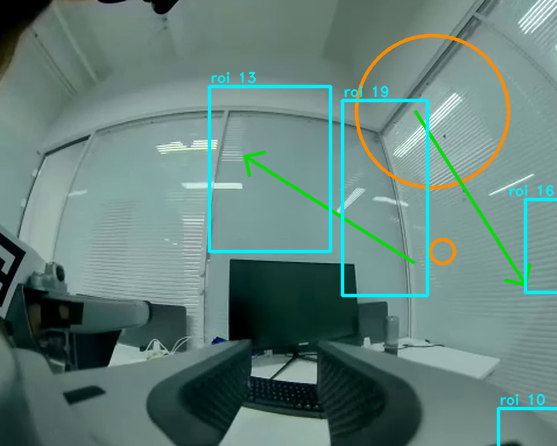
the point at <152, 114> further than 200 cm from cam nope
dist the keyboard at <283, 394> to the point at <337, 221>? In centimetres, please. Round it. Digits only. 92
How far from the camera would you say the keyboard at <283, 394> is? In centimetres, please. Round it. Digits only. 35
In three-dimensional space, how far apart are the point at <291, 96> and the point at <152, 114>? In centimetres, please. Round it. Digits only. 118
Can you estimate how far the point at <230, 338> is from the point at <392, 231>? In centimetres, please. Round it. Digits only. 116
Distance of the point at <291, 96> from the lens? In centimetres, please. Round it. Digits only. 142
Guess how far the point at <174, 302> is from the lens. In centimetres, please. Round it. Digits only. 79
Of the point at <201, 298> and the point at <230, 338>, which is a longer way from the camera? point at <201, 298>
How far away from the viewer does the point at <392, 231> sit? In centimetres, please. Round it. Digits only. 109
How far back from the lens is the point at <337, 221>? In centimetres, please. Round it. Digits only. 105
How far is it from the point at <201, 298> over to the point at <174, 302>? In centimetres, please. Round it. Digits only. 16
